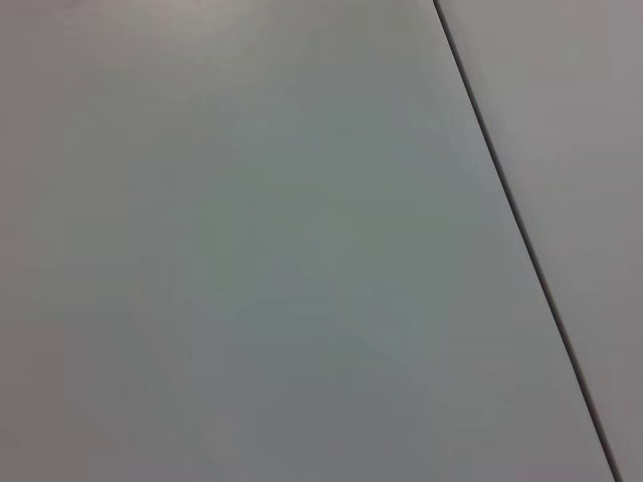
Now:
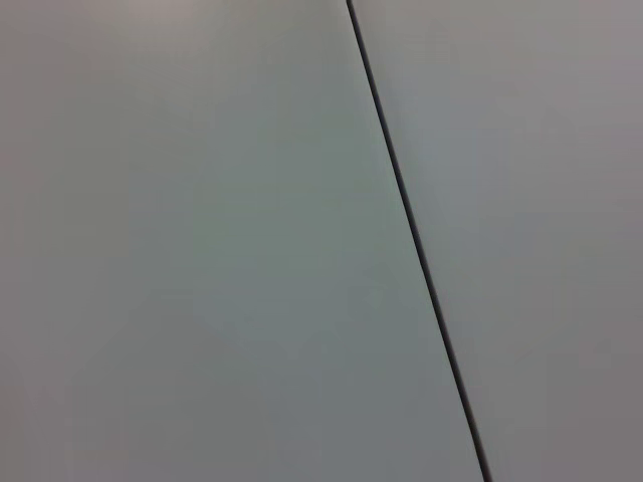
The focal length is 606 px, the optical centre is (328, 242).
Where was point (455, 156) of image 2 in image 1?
[542, 127]
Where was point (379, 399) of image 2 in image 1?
[488, 340]
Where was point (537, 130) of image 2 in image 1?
[616, 101]
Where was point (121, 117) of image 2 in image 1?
[241, 108]
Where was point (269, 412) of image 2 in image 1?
[392, 352]
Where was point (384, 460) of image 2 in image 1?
[497, 391]
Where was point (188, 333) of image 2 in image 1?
[316, 289]
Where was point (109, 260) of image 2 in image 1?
[243, 230]
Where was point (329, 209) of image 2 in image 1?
[429, 179]
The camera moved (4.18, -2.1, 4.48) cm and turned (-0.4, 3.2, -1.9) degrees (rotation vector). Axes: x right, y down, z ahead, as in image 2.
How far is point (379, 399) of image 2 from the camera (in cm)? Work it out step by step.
In image 1: (488, 340)
Lens distortion: small
Corrected for the turn = (488, 340) rotated by (0.4, -3.2, 1.9) degrees = (449, 339)
Parallax in x = 449 - 379 = 70 px
Pixels from centre = 449 - 328 = 121 px
Depth = (focal length × move right - pixels from centre × move ahead) / parallax = (606 × 4.18 - 121 × 4.48) / 70 = (2533.08 - 542.08) / 70 = 1991 / 70 = 28.4 cm
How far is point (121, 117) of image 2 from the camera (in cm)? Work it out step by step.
In image 1: (241, 108)
Lens distortion: small
Corrected for the turn = (241, 108) rotated by (0.4, -3.2, 1.9) degrees = (211, 99)
Parallax in x = 211 - 121 = 90 px
Pixels from centre = 211 - 328 = -117 px
Depth = (focal length × move right - pixels from centre × move ahead) / parallax = (606 × 4.18 - (-117) × 4.48) / 90 = (2533.08 - (-524.16)) / 90 = 3057.24 / 90 = 34.0 cm
